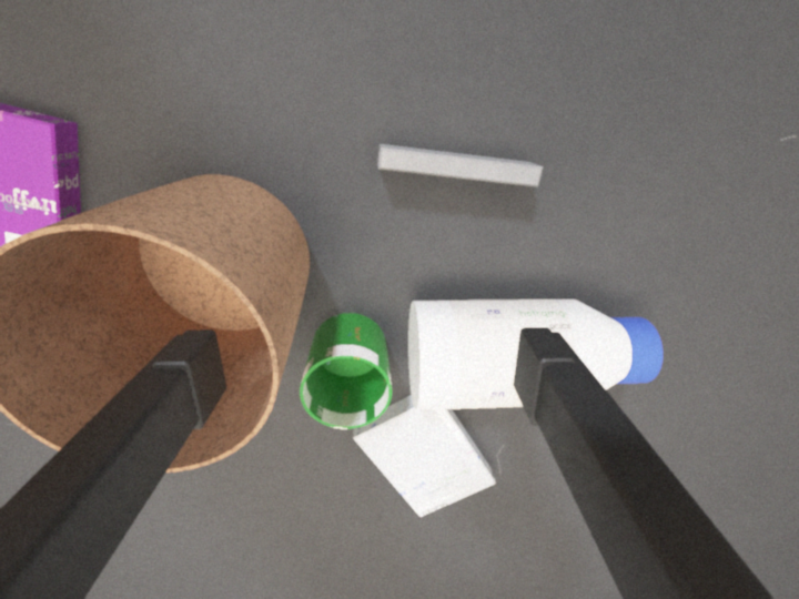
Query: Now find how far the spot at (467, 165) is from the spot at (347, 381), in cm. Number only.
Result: 12
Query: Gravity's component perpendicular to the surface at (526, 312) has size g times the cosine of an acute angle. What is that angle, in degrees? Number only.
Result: 78
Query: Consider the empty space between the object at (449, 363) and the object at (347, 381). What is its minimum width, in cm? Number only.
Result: 1
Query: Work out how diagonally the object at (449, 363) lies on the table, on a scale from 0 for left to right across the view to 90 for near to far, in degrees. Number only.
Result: 1
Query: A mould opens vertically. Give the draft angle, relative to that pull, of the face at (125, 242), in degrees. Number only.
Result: 2
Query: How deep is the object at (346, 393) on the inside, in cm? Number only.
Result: 4
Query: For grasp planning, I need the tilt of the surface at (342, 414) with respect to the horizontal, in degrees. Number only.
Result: 89
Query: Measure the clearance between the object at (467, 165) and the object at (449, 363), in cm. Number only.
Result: 5
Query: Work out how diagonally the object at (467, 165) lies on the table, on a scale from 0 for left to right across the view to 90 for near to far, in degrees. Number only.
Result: 7
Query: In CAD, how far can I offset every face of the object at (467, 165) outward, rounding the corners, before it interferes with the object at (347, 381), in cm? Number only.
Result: 7
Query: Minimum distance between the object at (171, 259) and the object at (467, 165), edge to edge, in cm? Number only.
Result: 4
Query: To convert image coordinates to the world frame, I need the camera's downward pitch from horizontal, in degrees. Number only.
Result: 64
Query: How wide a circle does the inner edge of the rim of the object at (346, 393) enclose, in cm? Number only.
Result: 4
